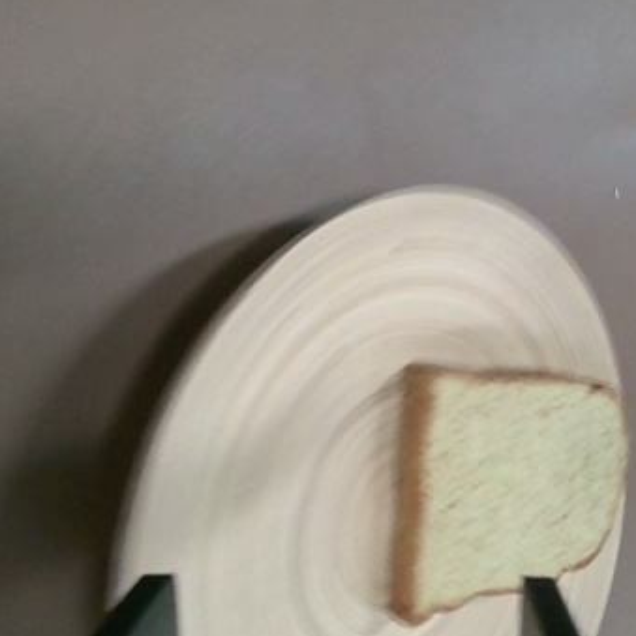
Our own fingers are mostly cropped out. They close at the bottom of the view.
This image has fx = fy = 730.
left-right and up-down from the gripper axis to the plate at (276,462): left 0.04 meters and up 0.01 meters
